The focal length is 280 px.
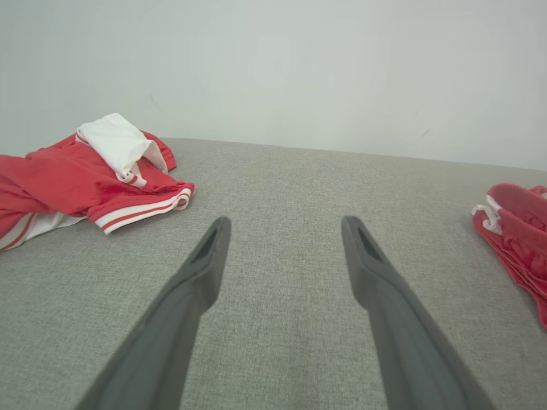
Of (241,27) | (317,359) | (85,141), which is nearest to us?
(317,359)

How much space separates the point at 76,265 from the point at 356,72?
1.833 ft

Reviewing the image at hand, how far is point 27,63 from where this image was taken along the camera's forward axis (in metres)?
0.613

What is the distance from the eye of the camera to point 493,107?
55.2cm

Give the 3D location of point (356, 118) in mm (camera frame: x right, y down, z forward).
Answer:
(178, -186, 596)

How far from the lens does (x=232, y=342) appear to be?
0.179m

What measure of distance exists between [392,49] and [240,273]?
53.0 centimetres

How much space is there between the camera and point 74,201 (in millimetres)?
241

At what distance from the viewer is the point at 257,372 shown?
0.165m

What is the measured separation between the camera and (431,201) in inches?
12.31

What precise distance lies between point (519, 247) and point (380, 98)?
0.432 m

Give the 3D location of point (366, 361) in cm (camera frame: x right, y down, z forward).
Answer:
(5.9, 10.0, 16.9)

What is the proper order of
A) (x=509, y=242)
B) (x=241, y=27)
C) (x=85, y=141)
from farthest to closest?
(x=241, y=27) → (x=85, y=141) → (x=509, y=242)

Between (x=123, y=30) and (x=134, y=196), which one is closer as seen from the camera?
(x=134, y=196)

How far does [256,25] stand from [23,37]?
0.504 metres

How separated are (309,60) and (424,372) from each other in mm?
595

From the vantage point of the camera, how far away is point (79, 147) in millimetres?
311

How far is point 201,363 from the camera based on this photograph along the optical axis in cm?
16.9

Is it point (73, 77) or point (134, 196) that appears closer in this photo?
point (134, 196)

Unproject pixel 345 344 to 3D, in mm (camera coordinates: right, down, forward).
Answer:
(48, 93, 178)

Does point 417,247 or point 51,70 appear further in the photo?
point 51,70

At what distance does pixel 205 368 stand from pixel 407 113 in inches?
23.71

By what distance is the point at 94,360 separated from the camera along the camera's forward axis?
17.0 centimetres
